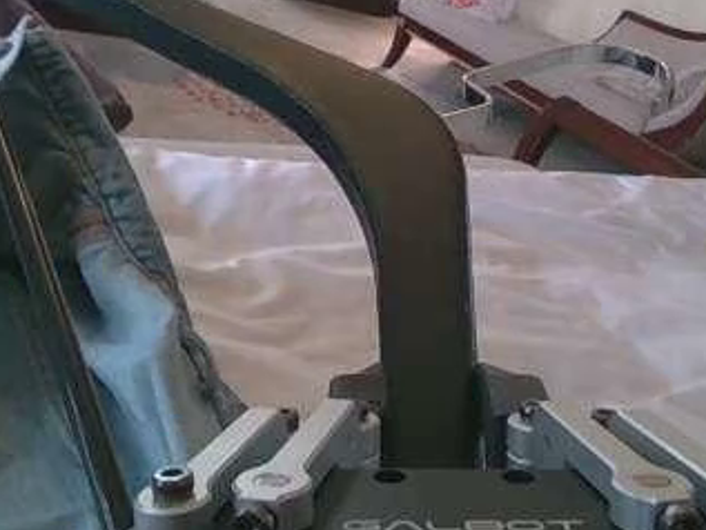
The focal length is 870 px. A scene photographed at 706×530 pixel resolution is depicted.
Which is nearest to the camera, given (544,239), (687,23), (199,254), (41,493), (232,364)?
(41,493)

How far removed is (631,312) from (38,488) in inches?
22.83

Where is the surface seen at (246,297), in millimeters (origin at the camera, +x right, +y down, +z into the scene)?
(-82, 24, 686)

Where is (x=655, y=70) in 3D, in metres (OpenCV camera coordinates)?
(1.145, -0.736, 3.194)

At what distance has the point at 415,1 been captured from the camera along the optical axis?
3.881 meters

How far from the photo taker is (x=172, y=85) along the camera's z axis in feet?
9.709

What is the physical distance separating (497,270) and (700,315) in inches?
8.41

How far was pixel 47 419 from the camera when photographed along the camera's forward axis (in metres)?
0.494

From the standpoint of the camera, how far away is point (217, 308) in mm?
660

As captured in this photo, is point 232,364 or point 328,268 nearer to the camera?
point 232,364

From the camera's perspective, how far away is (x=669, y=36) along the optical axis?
3.573m

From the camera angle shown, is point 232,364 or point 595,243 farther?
point 595,243

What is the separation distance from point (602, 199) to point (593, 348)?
1.419 ft

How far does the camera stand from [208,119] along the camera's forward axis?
2.789 metres

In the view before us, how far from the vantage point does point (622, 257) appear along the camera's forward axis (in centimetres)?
99.6

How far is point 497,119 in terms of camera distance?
150.35 inches

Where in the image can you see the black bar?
(248, 79)

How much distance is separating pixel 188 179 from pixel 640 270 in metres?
0.514
